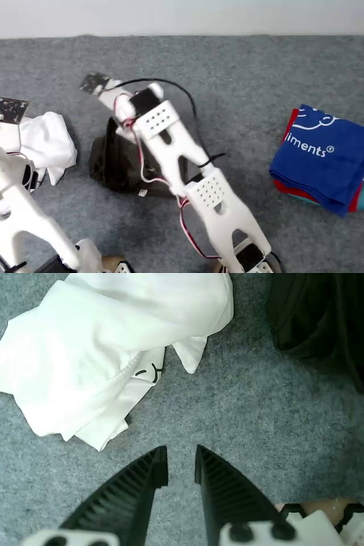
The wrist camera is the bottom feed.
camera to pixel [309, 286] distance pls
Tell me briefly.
Close to 176 mm.
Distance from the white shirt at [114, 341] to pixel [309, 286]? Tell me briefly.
Straight line: 140 mm.
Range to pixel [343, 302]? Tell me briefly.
Roughly 168 mm.
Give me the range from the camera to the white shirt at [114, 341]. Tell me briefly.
Looks like 182 mm.
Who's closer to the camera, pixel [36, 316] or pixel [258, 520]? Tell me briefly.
Going with pixel [258, 520].
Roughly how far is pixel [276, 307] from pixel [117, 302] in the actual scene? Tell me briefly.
Best guess: 115 mm.
